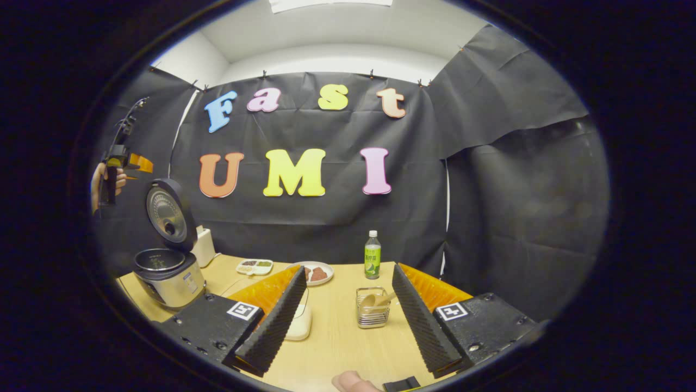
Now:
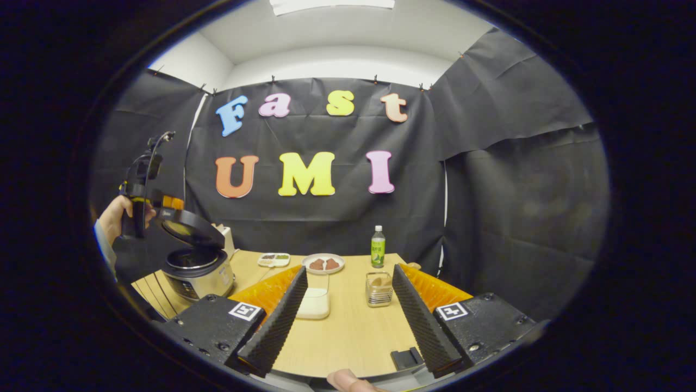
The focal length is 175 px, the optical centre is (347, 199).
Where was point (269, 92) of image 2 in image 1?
[259, 87]
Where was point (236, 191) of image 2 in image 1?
[219, 190]
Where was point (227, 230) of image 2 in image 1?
[206, 232]
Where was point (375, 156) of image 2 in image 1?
[370, 153]
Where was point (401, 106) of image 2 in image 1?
[399, 102]
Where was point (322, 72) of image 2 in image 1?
[317, 68]
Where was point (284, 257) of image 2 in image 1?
[266, 264]
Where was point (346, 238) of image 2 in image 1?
[337, 244]
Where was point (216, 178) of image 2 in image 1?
[200, 176]
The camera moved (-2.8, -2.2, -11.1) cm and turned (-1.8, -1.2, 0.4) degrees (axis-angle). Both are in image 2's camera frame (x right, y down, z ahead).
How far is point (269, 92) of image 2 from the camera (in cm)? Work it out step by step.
In image 1: (259, 87)
Lens distortion: too large to triangulate
Depth by eye ≈ 95.4 cm
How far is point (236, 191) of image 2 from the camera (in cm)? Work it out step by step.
In image 1: (219, 190)
Lens distortion: too large to triangulate
Depth by eye ≈ 94.6 cm
